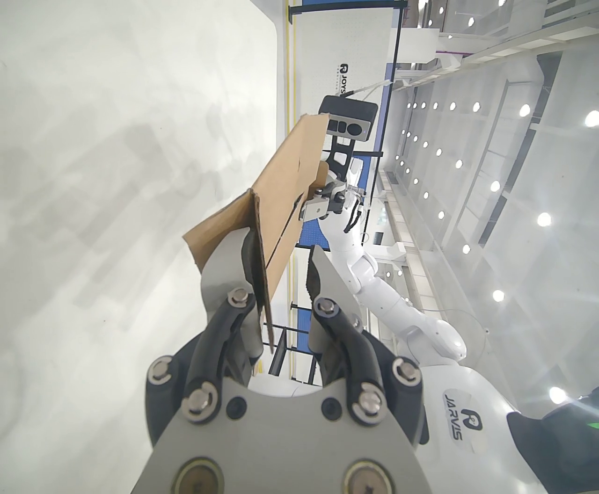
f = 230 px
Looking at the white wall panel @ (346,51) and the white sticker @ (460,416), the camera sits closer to the white sticker.
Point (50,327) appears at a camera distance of 6.4 inches.
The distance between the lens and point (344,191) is 12.6 inches.
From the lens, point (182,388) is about 2.6 inches away.
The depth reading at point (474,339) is 156.0 inches.
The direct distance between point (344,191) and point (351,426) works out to 11.9 inches.
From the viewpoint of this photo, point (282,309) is 142.6 inches away.
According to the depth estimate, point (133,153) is 8.4 inches from the camera.
